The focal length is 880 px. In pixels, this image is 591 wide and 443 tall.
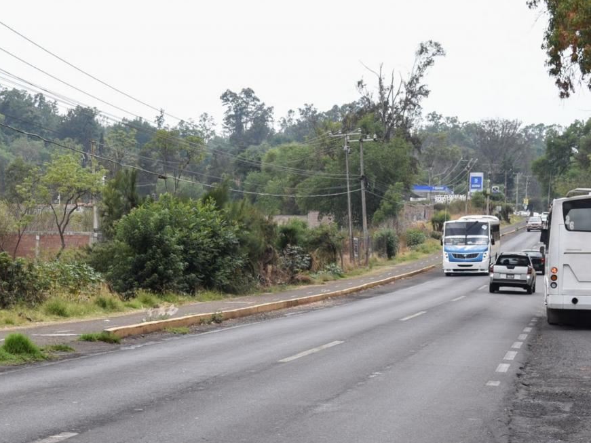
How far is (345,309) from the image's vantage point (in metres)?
29.2

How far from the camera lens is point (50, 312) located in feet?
70.3

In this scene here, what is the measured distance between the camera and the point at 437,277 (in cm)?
5267

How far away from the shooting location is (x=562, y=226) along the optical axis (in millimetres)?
21340

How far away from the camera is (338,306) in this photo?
99.6 feet

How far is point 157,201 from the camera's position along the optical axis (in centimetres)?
3217

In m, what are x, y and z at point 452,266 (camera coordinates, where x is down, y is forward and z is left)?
(2.72, 53.70, -9.49)

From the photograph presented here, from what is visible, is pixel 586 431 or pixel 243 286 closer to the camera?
pixel 586 431

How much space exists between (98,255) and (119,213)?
3.94 m

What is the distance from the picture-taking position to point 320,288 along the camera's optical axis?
38.9 metres

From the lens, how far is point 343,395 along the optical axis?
10.9 meters

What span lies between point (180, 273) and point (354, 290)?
12.1m

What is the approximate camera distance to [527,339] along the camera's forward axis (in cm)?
1953

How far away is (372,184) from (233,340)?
62.1m

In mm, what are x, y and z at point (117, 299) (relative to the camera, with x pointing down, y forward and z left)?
(2237, 24884, 5114)

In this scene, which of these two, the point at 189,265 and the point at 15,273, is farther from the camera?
the point at 189,265

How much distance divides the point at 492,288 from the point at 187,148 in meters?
42.8

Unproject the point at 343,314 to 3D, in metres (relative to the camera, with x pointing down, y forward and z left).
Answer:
(2.81, 26.52, -1.45)

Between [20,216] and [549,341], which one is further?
[20,216]

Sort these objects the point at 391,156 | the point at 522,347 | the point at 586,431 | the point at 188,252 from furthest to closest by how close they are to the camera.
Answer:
the point at 391,156 > the point at 188,252 > the point at 522,347 > the point at 586,431

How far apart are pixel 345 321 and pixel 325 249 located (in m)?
27.5

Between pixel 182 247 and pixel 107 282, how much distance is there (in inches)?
113

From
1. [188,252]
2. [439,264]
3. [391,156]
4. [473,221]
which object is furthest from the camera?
[391,156]
